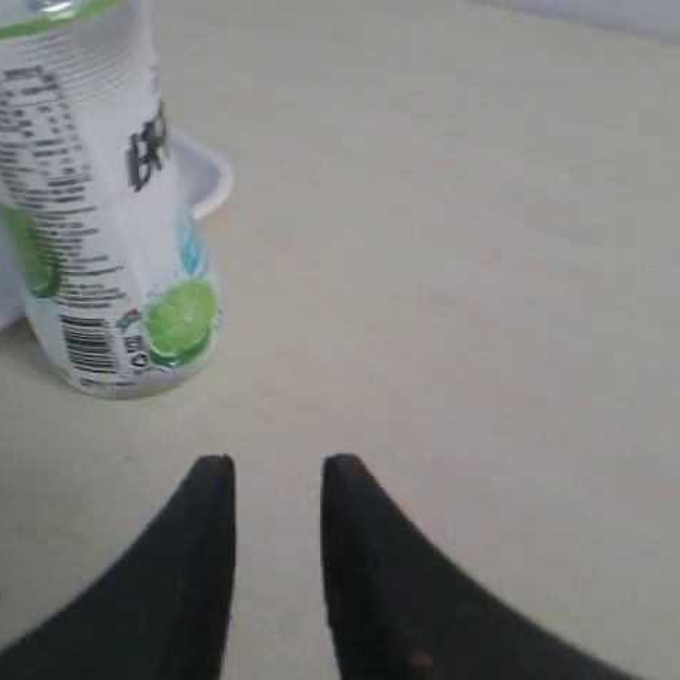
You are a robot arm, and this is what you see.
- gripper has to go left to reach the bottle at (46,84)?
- yes
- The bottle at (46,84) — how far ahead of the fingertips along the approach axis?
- 3.3 in
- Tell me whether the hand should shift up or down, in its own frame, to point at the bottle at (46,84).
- up
